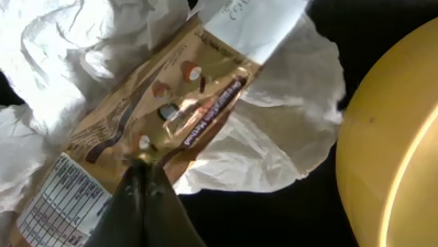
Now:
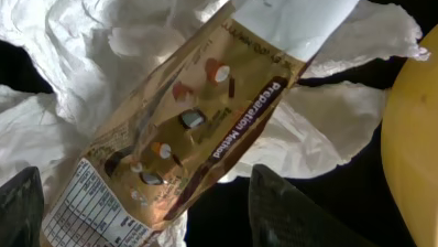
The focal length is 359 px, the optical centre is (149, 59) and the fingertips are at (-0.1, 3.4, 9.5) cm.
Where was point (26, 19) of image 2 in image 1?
[2, 40]
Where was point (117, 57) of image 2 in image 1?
[88, 76]
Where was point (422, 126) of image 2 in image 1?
[370, 145]
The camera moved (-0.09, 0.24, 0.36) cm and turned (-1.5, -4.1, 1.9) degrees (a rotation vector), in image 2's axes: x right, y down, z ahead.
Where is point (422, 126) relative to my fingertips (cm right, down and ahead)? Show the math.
Same point in image 1: (370, 145)
Lens distortion: small
With the camera's turn undone = (370, 145) rotated by (1.5, 4.1, -1.9) degrees = (408, 131)
Parallax in x = 408 - 422 = -14 px
Pixels from centre = 408 - 149 = 259 px
Depth = (focal length * move right - pixels from centre * move ahead) / parallax = (359 * (-0.09) - 259 * 0.36) / (-14) = (-32.31 - 93.24) / (-14) = -125.55 / (-14) = 9.0 cm
Right of the camera = (x - centre x) * depth / focal length = (422 - 149) * 9.0 / 359 = 6.8 cm
Down from the camera = (y - centre y) * depth / focal length = (126 - 59) * 9.0 / 359 = 1.7 cm
Offset = (right, down, depth) - fingertips = (6.8, 1.7, 9.0) - (-0.1, 3.4, 9.5) = (6.9, -1.7, -0.5) cm
Is that point where the fingertips would close? no
